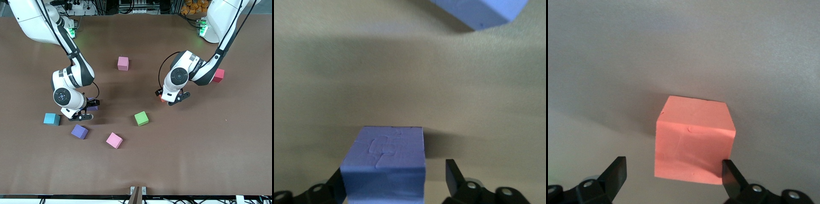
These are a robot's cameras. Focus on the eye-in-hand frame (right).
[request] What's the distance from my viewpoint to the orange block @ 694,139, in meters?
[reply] It's 0.135 m away.
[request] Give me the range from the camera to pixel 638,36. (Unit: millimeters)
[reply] I'd say 163 mm.
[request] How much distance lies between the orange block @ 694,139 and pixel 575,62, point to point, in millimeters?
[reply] Looks like 157 mm.
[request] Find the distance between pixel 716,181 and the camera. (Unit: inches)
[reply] 5.8 in from the camera.
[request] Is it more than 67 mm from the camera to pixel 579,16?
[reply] Yes
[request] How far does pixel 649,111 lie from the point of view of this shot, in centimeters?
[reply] I'd say 19.2 cm.
